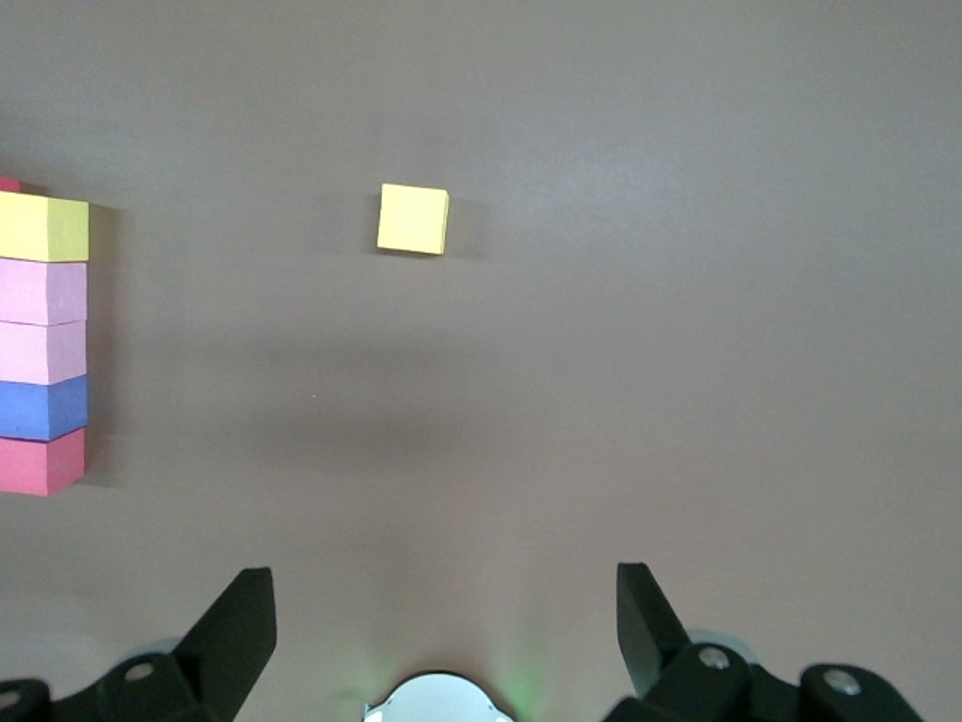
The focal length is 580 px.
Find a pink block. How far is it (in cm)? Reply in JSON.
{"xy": [35, 467], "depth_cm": 60.4}
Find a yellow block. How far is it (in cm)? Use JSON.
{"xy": [41, 229], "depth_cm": 56.0}
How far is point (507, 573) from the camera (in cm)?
69.3
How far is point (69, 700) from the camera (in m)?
0.105
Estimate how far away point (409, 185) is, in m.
0.612
